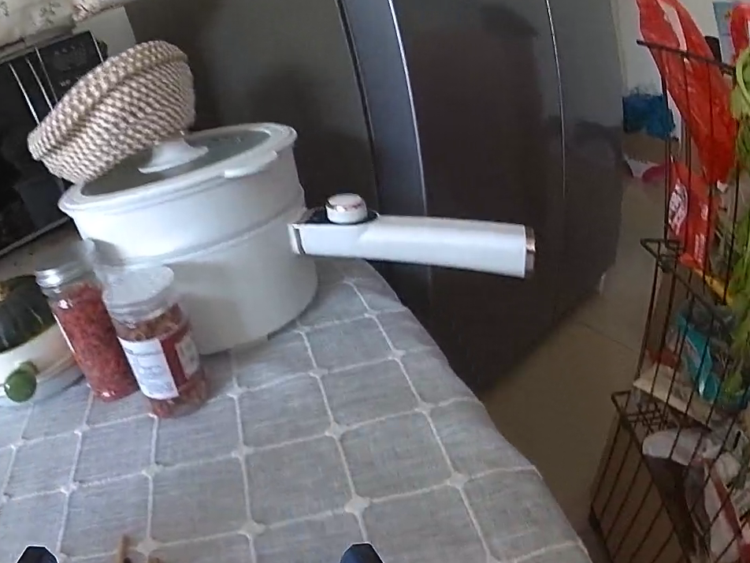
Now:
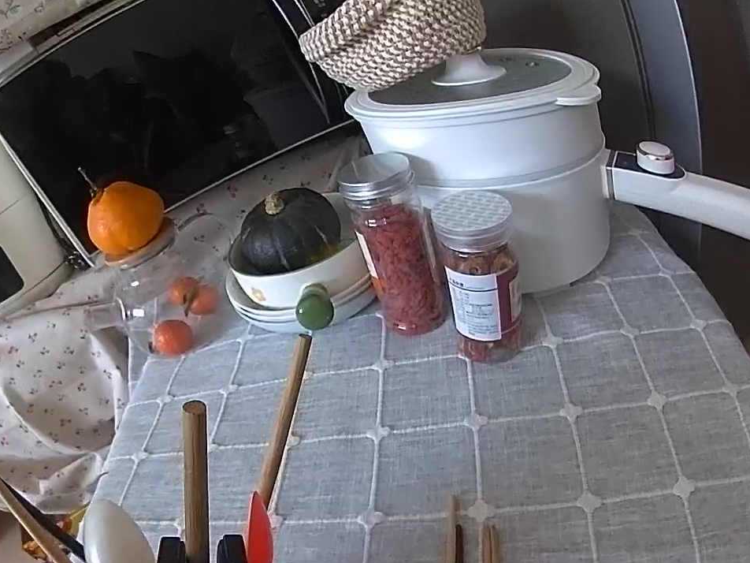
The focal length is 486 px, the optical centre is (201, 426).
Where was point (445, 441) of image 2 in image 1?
[124, 490]
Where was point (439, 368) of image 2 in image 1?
[130, 427]
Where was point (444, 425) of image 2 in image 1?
[126, 476]
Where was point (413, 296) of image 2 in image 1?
[106, 366]
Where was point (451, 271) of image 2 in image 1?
[123, 340]
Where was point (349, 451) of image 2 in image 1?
[46, 505]
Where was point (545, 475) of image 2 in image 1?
[211, 509]
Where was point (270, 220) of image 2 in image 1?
out of view
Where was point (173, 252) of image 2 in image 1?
out of view
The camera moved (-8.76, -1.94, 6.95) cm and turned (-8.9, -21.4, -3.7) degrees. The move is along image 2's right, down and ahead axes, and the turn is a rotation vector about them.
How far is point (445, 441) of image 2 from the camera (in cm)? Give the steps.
Same point in image 1: (124, 490)
Lens distortion: too large to triangulate
Estimated depth ≈ 30.5 cm
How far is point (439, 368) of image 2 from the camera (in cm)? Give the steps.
Same point in image 1: (130, 427)
Lens distortion: too large to triangulate
Estimated depth ≈ 34.6 cm
